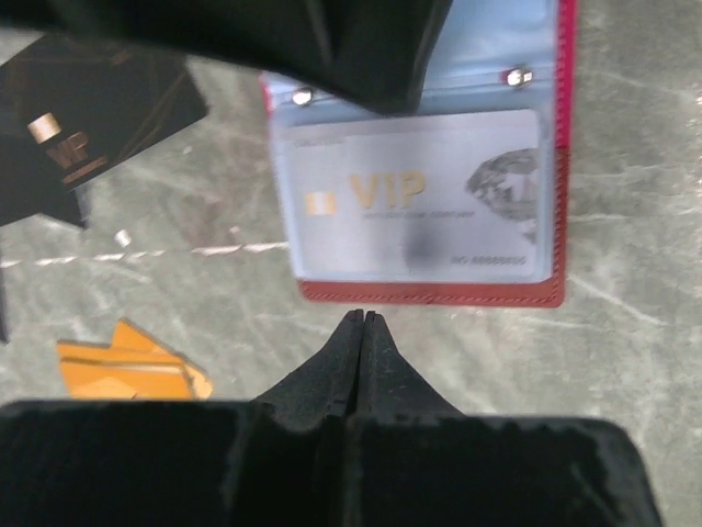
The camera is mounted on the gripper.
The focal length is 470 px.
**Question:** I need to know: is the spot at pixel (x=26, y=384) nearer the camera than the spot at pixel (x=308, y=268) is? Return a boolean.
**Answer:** False

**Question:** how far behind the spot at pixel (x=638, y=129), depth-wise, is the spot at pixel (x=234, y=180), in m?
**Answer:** 0.056

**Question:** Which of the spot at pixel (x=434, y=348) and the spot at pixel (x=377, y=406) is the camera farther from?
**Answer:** spot at pixel (x=434, y=348)

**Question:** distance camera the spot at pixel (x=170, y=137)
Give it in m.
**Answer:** 0.197

